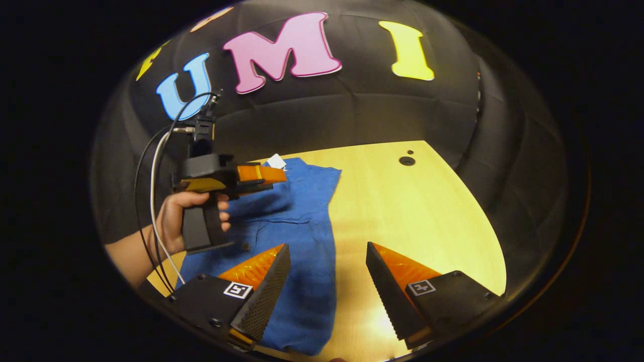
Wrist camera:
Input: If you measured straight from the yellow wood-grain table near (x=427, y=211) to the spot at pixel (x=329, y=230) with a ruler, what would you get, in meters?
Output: 0.233 m
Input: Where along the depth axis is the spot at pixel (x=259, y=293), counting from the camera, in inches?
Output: 2.6 in
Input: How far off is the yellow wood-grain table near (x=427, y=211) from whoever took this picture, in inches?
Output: 12.3 in
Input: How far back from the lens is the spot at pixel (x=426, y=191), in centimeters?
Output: 36.0 cm
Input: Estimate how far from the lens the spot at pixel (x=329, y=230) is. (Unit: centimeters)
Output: 33.0 cm
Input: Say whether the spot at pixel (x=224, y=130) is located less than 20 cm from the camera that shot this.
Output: nope
